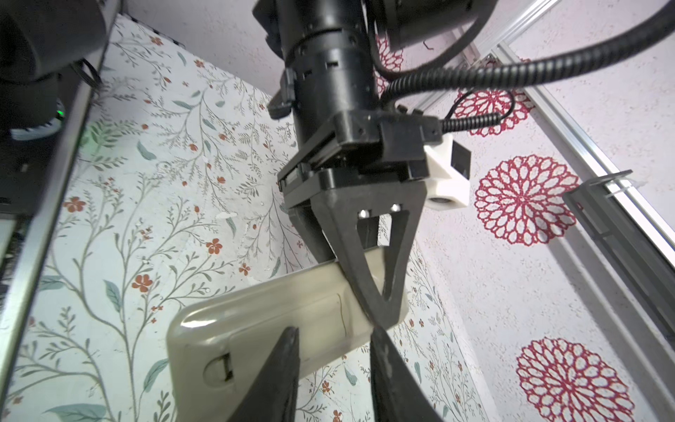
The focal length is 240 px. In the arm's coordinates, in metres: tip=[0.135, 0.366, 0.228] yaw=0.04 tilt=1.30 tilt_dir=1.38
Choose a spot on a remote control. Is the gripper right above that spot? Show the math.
Remote control: at (256, 314)
Where the gripper would land: (184, 398)
Error right in the image ≈ -0.023 m, after correcting for the viewing angle (in raw pixels, the point is right of the landing spot)
Error up in the image ≈ 0.013 m
Image right, in the arm's axes = (cos(yaw), sin(yaw)) = (cos(0.04), sin(0.04)) = (0.999, 0.040)
Image up, in the arm's axes = (-sin(yaw), cos(yaw)) = (-0.040, 0.999)
Move = error right × image right + error up × image up = -0.023 × (0.999, 0.040) + 0.013 × (-0.040, 0.999) = (-0.023, 0.012) m
Goal = tip + move = (0.135, 0.366) + (-0.023, 0.012) = (0.112, 0.378) m
Length of the move = √((-0.023)² + 0.012²) = 0.026 m
Lined up (within 0.02 m)? 0.026 ≥ 0.02, so no
